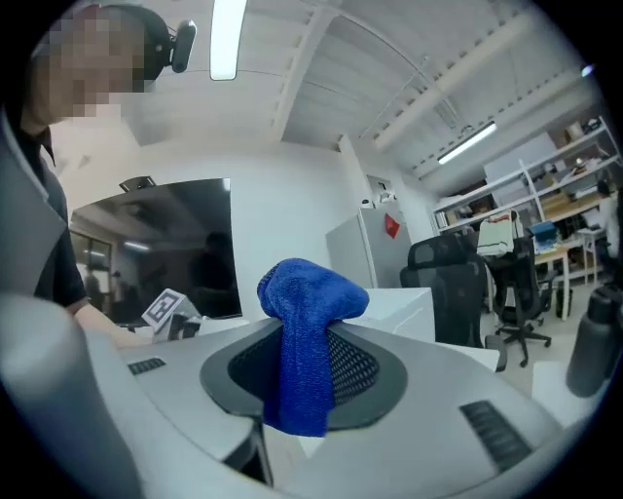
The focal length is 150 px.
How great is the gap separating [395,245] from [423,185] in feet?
10.276

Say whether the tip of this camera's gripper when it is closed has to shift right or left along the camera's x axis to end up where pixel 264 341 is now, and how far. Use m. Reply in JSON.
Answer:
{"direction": "left", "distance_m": 0.019}

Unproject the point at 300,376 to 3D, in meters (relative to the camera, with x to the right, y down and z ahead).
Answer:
(-0.006, 0.087, 0.080)

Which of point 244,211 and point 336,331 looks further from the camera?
point 244,211

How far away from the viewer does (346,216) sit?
162.0 cm

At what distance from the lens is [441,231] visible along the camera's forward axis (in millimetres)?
2335

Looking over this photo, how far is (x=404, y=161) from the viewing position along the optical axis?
2411mm

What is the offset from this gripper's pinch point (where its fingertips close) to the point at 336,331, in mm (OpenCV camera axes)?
(24, 0, -23)

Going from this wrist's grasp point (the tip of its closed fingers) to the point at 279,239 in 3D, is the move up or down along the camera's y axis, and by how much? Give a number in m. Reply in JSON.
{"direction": "up", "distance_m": 0.125}

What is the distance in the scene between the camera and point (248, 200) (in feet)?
4.155

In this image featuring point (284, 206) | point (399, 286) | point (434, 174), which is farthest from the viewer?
point (434, 174)

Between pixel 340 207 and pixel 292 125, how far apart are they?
121.3 cm

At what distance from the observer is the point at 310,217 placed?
1.447 meters

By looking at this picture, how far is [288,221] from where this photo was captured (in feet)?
4.458

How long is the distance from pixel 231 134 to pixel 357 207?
5.687ft

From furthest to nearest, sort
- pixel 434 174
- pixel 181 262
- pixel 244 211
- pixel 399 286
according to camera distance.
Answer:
pixel 434 174
pixel 244 211
pixel 399 286
pixel 181 262

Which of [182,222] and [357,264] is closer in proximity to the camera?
[182,222]

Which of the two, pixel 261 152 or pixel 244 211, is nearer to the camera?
pixel 244 211

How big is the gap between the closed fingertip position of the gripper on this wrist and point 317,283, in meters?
0.029

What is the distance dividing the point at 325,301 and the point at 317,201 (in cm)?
152.3

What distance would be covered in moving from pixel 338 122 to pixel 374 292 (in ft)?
6.827

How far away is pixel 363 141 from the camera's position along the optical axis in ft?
5.950

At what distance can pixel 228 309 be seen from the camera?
1.933 ft

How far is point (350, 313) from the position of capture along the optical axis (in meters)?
0.110

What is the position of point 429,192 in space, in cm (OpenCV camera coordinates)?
(294.8, -133.9, 287.1)

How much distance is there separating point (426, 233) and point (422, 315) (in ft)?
9.002

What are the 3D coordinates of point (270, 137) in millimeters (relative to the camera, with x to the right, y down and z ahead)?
(-469, -1327, 1513)
